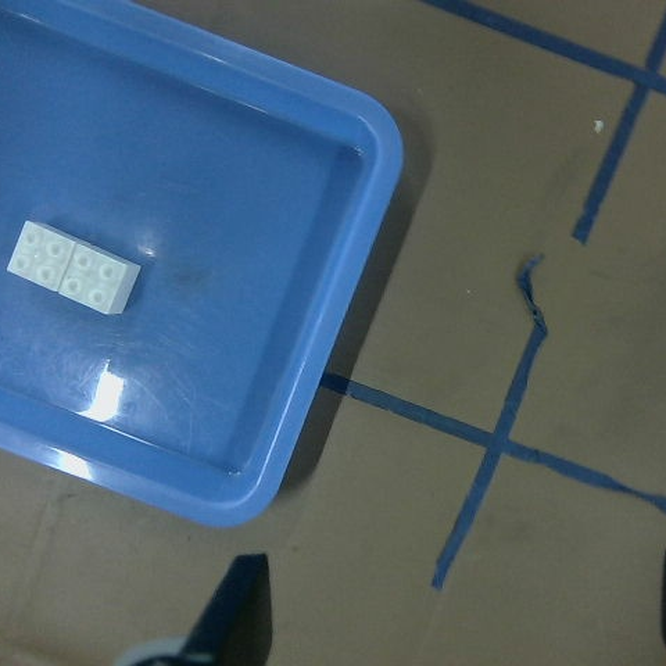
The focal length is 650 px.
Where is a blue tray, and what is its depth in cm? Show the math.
Location: (222, 167)
Endpoints: (40, 462), (204, 32)
Apparent size = sqrt((204 - 40)^2 + (462 - 32)^2) = 460 px
True size: about 26.4 cm
Distance from the camera = focal length * true size / apparent size = 650 * 26.4 / 460 = 37.3 cm
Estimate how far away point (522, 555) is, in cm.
40.7
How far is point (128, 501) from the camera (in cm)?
40.9
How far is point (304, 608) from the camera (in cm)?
41.2
